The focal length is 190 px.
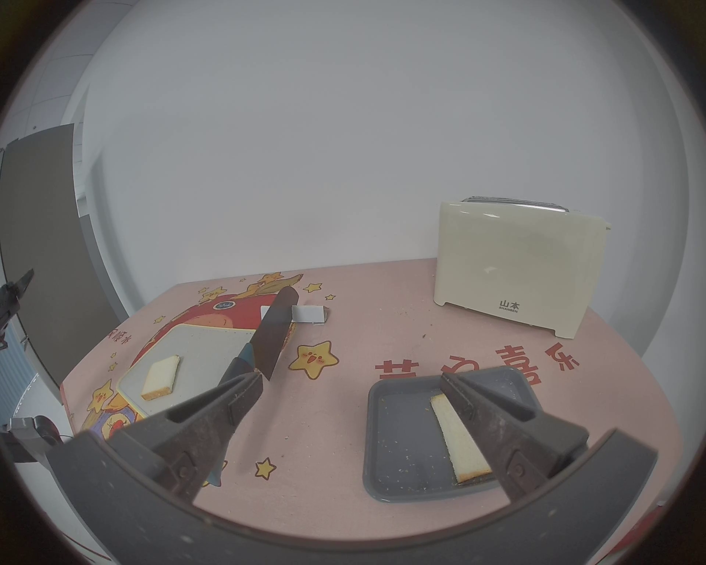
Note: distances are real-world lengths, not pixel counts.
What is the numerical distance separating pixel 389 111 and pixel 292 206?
31.3 centimetres

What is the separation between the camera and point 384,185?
1.322ft

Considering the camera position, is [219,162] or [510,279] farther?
[219,162]

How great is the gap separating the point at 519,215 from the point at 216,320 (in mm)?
509

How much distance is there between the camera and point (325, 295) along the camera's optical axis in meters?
0.37

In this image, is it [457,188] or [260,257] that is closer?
[457,188]

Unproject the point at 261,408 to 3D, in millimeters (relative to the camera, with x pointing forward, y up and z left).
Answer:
(169, -133, 95)

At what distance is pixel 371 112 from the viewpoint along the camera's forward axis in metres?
0.33

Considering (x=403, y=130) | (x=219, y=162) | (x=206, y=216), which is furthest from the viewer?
(x=206, y=216)

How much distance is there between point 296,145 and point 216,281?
469mm

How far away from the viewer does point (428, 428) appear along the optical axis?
132 millimetres

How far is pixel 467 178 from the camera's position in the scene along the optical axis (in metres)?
0.37

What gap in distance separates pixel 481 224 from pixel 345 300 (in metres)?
0.24

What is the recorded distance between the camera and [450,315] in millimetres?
264

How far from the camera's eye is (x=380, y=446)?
127 mm

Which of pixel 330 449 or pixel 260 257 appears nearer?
pixel 330 449

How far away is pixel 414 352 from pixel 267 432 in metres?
0.18

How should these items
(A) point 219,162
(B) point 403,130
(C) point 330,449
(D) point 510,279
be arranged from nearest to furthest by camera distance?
(C) point 330,449
(D) point 510,279
(B) point 403,130
(A) point 219,162

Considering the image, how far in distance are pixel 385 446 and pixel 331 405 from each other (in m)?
0.07

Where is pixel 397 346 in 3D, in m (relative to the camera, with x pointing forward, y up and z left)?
(0.229, -0.080, -0.056)

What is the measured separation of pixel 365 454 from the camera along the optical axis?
12.2cm

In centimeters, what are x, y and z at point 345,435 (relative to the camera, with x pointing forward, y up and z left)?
(14.1, -13.4, 0.6)

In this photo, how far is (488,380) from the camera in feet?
0.51
